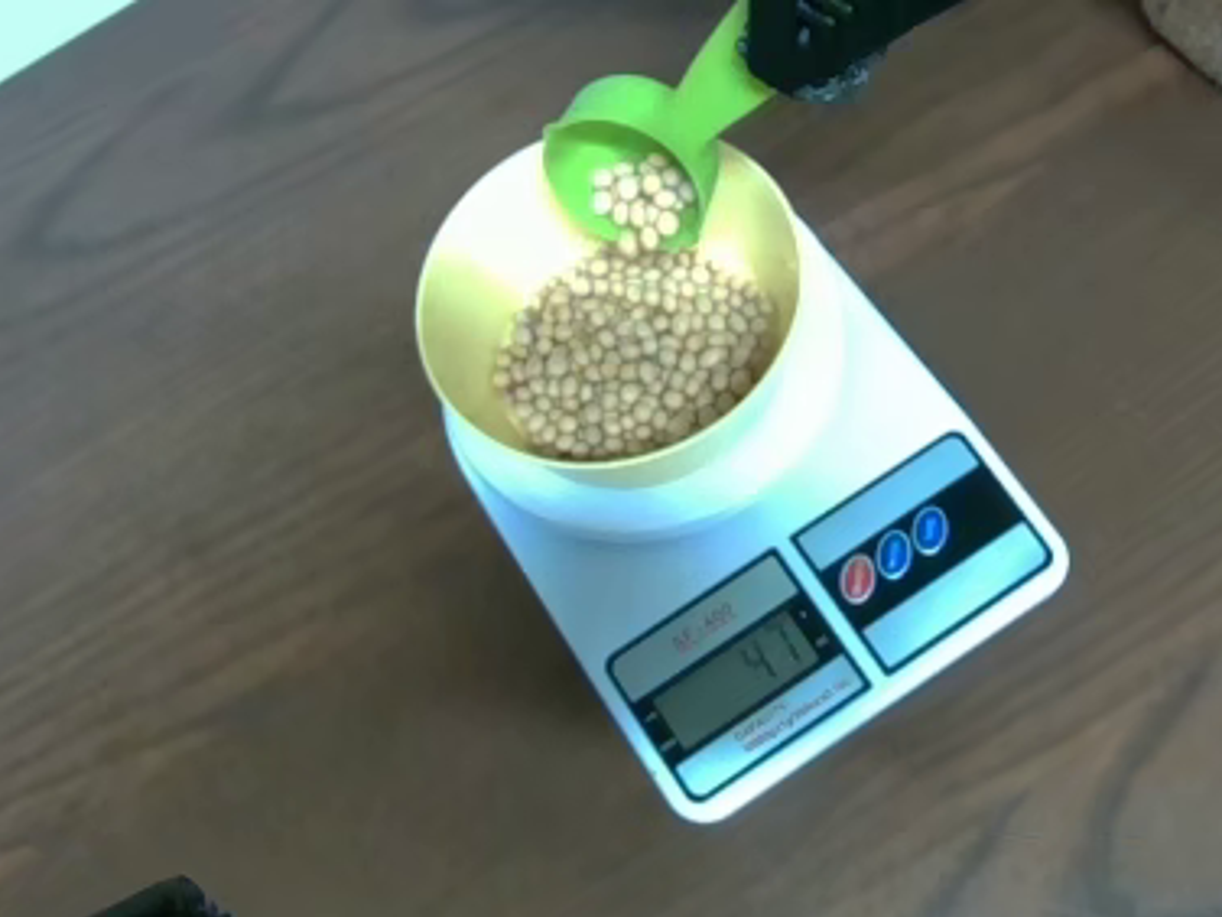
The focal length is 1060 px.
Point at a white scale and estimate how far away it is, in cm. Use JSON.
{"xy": [765, 616], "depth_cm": 34.2}
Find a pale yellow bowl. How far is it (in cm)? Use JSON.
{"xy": [505, 245], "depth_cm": 34.6}
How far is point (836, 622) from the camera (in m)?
0.341
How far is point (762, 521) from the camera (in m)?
0.349
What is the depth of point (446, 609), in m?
0.377
